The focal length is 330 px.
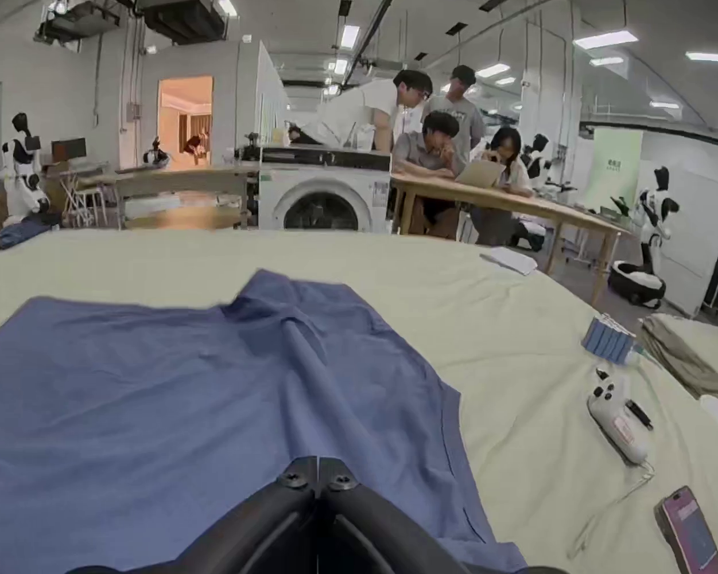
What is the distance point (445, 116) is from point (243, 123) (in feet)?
15.358

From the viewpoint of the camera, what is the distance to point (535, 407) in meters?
0.339

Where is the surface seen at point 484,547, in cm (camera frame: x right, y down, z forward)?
(9.7, 17.9, 17.2)

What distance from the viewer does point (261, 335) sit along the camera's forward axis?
0.366m

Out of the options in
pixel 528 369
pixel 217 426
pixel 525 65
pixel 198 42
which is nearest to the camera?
pixel 217 426

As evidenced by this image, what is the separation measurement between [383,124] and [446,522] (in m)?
1.969

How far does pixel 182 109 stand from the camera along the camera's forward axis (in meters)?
5.127

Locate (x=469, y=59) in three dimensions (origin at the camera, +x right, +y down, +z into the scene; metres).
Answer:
(2.941, -5.777, 6.795)

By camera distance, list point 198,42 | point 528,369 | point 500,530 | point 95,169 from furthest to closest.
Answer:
1. point 198,42
2. point 95,169
3. point 528,369
4. point 500,530

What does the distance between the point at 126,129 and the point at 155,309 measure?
20.626ft

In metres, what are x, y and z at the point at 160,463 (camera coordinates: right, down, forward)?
(-0.159, 0.143, 0.206)

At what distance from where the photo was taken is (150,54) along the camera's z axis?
4315 millimetres

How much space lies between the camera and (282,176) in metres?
1.346

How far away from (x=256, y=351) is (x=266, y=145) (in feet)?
3.954

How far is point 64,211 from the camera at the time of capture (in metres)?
3.000

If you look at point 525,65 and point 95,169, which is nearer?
point 95,169

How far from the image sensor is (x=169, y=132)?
5.164 m

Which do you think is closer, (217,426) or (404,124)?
(217,426)

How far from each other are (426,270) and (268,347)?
469mm

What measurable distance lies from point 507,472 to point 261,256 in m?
0.635

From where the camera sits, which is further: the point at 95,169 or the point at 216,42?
the point at 216,42

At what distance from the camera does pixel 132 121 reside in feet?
14.973

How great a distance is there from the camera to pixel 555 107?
5067mm
